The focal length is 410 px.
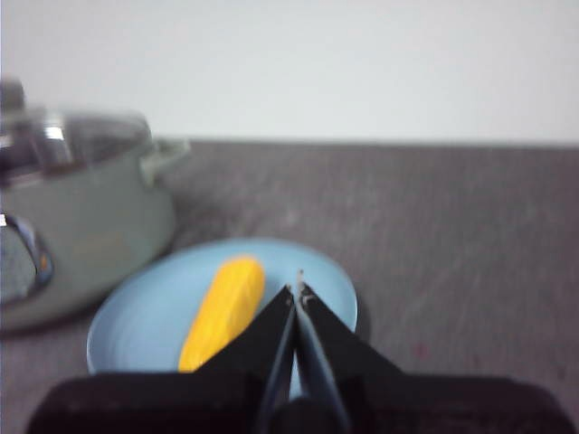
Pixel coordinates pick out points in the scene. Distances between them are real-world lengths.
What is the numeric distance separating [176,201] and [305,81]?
34.9 cm

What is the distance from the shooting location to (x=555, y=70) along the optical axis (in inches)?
25.36

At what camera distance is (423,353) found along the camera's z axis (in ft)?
0.98

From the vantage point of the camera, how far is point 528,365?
0.28 meters

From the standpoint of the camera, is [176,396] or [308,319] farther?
[308,319]

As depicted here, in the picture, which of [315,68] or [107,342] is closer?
[107,342]

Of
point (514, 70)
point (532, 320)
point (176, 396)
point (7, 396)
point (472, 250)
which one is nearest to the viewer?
point (176, 396)

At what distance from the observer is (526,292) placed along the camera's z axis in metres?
0.35

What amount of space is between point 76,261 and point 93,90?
0.71 meters

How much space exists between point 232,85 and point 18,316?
604 mm

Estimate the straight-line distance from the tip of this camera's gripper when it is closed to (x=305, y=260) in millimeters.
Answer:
254

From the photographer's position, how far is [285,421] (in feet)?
0.25

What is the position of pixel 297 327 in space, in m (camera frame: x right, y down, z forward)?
(0.000, 0.031, 0.114)

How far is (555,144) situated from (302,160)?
16.81 inches

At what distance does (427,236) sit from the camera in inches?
17.66

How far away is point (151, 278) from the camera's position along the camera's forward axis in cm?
37.2

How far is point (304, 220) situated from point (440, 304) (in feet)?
0.67

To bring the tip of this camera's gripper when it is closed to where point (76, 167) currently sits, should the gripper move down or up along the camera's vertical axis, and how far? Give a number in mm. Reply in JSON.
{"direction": "up", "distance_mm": 62}

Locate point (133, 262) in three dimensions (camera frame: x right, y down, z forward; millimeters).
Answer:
(-145, 42, 363)

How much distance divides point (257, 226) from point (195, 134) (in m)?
0.46

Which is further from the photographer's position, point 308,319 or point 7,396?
point 7,396

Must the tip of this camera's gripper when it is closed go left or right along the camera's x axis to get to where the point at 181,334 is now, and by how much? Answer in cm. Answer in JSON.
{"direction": "left", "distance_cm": 9.2}

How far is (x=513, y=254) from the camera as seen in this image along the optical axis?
1.332ft

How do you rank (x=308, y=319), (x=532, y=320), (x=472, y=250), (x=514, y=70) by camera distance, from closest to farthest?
(x=308, y=319)
(x=532, y=320)
(x=472, y=250)
(x=514, y=70)

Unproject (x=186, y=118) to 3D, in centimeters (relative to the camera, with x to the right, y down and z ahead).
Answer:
(-23.4, -20.6, 87.0)

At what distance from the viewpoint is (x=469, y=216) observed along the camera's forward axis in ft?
1.58

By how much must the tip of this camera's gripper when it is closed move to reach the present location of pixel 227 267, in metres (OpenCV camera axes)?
(-0.059, 0.018, 0.213)
